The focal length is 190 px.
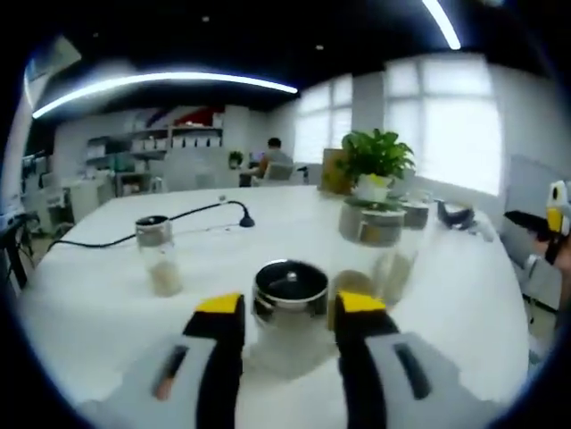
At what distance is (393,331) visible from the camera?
0.210 feet

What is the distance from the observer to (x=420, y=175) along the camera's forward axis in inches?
76.35

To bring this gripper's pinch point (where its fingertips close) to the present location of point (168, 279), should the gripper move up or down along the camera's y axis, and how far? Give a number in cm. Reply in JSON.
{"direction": "down", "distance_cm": 2.5}

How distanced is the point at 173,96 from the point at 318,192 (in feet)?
16.637

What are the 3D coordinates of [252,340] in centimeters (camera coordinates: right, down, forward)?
(-3.5, 11.7, 13.8)

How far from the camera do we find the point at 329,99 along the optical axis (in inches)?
123.73

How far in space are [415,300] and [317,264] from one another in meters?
0.162

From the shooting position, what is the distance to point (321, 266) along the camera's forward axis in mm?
279

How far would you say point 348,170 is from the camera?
2.790 ft

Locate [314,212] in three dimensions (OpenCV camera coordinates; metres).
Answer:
(0.078, 0.000, 0.606)

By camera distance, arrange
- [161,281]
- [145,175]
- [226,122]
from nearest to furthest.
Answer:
1. [161,281]
2. [145,175]
3. [226,122]

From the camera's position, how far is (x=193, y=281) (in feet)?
0.691

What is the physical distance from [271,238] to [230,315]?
0.967 ft

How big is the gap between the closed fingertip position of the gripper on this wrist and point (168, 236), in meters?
0.138

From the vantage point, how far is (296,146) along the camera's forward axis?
13.777 feet

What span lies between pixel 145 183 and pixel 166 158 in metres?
3.835

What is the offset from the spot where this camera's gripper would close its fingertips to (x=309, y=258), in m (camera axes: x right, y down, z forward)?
(0.034, 0.027, 0.179)

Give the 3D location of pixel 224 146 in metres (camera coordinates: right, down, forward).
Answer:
(-1.813, -1.809, 4.653)

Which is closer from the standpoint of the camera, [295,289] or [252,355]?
[295,289]

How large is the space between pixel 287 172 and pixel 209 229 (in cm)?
230.4

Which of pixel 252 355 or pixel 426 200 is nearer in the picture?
pixel 252 355

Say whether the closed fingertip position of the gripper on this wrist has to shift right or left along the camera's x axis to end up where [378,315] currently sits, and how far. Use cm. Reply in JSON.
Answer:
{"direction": "right", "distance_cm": 4.9}

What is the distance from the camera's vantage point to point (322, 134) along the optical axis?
135.77 inches

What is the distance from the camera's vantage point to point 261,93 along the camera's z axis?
15.076ft

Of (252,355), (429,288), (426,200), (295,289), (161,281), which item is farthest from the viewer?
(426,200)

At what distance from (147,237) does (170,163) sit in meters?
1.274

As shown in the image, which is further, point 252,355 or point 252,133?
point 252,133
